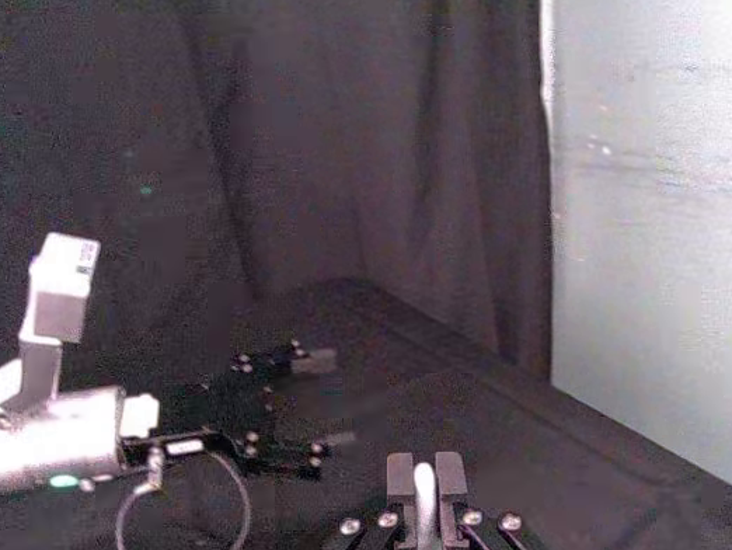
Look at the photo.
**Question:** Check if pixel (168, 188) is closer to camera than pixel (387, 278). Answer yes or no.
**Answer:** Yes.

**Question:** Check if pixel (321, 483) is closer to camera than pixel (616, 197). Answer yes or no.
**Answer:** Yes.

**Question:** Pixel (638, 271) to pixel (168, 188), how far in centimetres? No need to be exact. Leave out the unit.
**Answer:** 68

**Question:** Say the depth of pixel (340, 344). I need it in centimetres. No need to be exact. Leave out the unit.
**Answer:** 71

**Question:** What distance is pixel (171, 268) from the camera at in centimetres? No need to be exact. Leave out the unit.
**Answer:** 80

